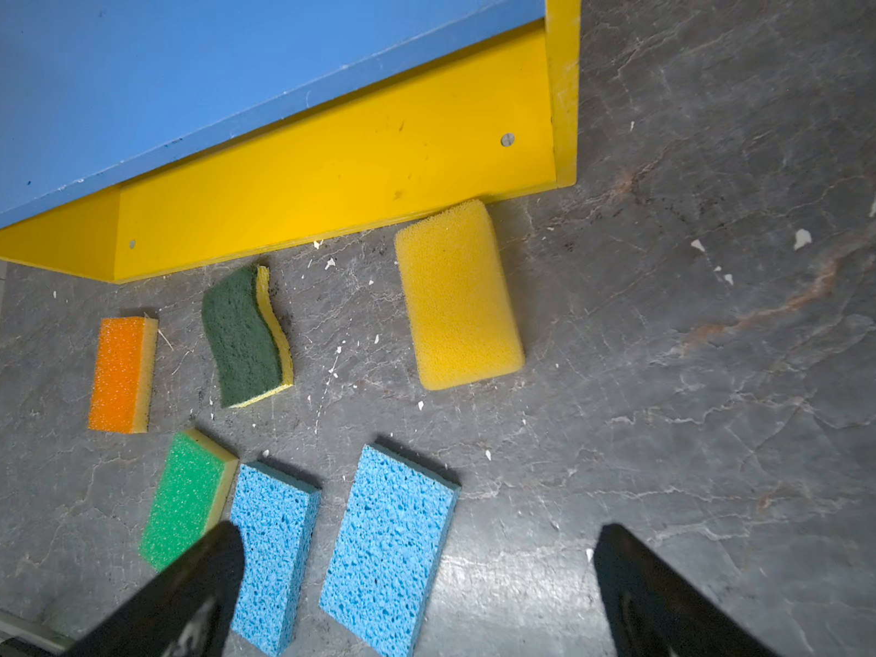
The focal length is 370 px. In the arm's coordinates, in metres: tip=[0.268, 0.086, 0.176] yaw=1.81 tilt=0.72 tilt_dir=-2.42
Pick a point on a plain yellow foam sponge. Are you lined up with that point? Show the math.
Plain yellow foam sponge: at (460, 311)
Spot straight below the gripper: (520, 451)
Offset right in the picture ≈ -0.033 m
Offset up in the picture ≈ 0.087 m
Picture right, in the arm's axes = (cos(yaw), sin(yaw)) = (cos(1.81), sin(1.81)) = (-0.237, 0.972)
Picture up, in the arm's axes = (-sin(yaw), cos(yaw)) = (-0.972, -0.237)
Move = offset right * picture right + offset up * picture up = -0.033 * (-0.237, 0.972) + 0.087 * (-0.972, -0.237) = (-0.077, -0.053) m
Target = tip + move = (0.268, 0.086) + (-0.077, -0.053) = (0.191, 0.033) m
Distance to move = sqrt((-0.077)^2 + (-0.053)^2) = 0.093 m
Lined up (within 0.02 m)? 0.093 >= 0.02, so no
